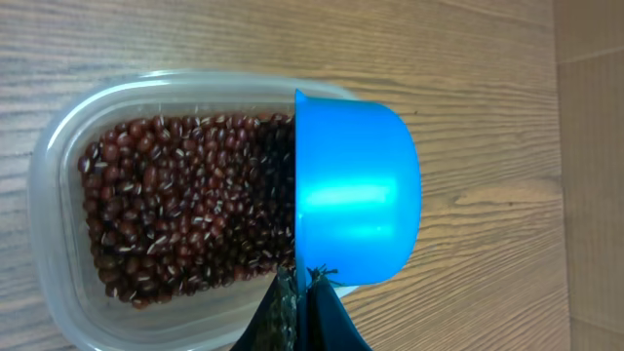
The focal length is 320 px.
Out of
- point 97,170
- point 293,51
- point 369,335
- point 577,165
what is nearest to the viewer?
point 97,170

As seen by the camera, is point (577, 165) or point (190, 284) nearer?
point (190, 284)

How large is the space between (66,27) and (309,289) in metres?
0.188

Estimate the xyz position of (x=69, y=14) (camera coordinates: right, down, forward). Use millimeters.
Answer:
(-128, -85, 167)

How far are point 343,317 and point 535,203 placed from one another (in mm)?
463

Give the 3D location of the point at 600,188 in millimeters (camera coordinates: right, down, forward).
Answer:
(398, 20, 428)

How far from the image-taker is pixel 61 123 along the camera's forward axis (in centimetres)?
16.5

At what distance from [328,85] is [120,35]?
0.467ft

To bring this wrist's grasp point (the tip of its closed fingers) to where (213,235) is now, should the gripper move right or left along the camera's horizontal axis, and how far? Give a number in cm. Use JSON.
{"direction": "left", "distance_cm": 4.9}

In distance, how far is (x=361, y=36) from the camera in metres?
0.268

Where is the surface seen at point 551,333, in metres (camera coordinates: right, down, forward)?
(0.342, 0.226, 0.443)

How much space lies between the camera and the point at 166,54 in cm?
19.1

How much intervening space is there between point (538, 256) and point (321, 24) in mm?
417

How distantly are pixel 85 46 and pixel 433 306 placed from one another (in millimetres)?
350

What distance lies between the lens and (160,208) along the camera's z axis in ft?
0.492

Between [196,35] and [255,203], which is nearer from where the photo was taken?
[255,203]

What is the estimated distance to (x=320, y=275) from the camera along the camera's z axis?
0.089 metres

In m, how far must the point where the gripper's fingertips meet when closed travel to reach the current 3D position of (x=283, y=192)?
0.089

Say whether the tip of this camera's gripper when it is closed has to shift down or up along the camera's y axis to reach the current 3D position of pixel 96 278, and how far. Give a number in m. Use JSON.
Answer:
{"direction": "down", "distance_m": 0.023}

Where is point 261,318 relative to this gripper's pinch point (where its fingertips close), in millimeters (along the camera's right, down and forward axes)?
(-10, -5, -30)

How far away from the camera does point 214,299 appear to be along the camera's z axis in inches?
8.05

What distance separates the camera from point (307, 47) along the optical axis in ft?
0.792

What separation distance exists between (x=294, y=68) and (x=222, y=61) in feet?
0.178

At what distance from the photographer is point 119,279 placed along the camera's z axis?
14.4 cm

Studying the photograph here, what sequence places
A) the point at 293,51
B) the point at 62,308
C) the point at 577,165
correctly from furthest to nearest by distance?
the point at 577,165
the point at 293,51
the point at 62,308

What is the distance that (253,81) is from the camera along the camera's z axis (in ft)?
0.720

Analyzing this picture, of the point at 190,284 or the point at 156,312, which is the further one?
the point at 156,312
